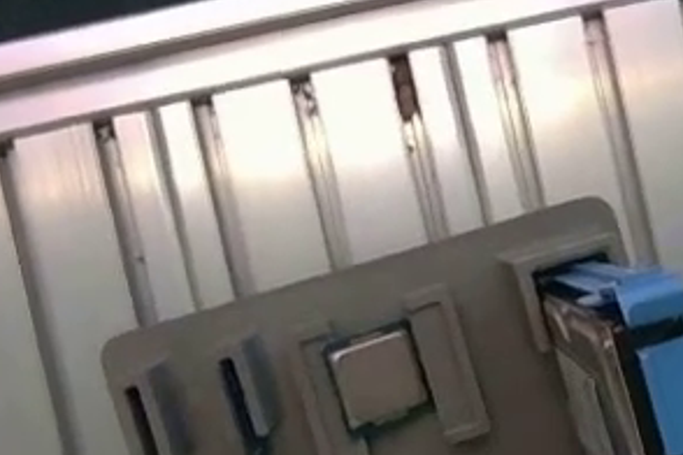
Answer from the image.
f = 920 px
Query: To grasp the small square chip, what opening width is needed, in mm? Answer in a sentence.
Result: The span of the small square chip from edge to edge is 32 millimetres.
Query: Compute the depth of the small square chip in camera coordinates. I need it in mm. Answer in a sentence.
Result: Along the camera's viewing axis, the small square chip is 350 millimetres out.
